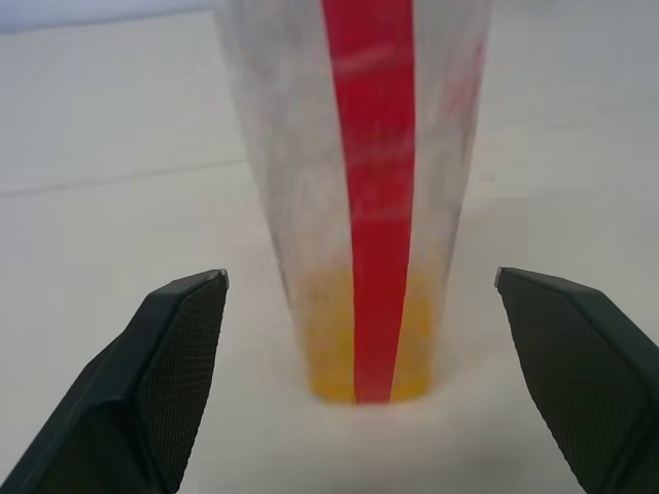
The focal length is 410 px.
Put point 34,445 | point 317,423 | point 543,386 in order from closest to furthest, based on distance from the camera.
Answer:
point 34,445 < point 543,386 < point 317,423

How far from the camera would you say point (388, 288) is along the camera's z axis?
0.095m

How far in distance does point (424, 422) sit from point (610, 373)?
0.245ft

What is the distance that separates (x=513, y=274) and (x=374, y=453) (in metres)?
0.071

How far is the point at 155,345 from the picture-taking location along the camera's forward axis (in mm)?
65

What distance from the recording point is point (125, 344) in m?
0.065

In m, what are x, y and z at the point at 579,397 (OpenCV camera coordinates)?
(0.043, 0.027, 0.071)

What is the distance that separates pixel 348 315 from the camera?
0.097 m

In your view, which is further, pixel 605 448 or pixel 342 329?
pixel 342 329

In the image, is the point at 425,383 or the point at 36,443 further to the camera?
the point at 425,383

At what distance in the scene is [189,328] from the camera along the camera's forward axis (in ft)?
0.253

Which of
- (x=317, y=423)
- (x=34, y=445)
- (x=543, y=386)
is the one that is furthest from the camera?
(x=317, y=423)

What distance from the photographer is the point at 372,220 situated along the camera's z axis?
8.9cm

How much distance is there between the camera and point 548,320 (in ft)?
0.263

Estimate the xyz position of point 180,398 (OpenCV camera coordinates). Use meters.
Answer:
(-0.027, 0.027, 0.072)

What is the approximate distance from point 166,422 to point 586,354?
0.070 meters

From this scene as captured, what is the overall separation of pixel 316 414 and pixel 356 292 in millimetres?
59

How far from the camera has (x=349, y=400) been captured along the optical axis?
0.134 m

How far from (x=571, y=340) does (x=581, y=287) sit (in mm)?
13

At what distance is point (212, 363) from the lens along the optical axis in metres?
0.090

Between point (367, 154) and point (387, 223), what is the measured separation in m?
0.016

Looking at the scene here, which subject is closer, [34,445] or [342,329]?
[34,445]

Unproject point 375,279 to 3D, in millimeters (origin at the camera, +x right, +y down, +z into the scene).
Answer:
(10, 8, 94)
